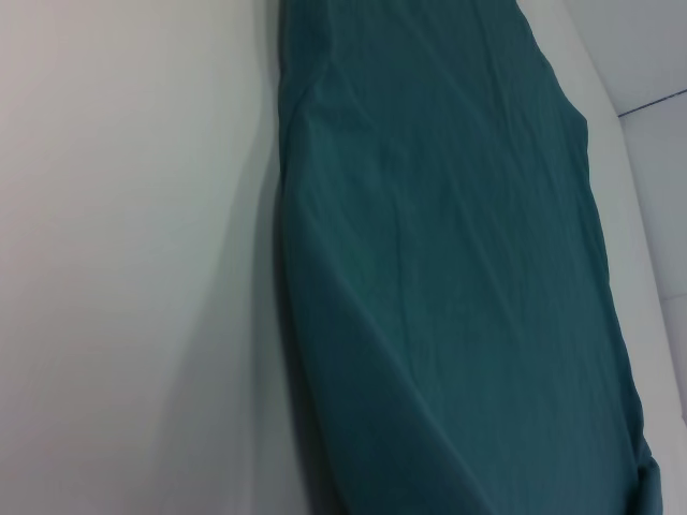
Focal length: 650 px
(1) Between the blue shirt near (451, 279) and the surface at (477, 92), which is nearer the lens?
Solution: blue shirt near (451, 279)
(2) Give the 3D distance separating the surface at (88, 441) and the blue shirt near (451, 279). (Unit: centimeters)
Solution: 23.8
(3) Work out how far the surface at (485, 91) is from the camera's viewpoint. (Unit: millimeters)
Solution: 522
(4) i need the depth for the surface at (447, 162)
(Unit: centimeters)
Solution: 40.2
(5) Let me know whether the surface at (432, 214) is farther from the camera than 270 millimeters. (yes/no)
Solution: yes
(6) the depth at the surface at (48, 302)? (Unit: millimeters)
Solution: 153
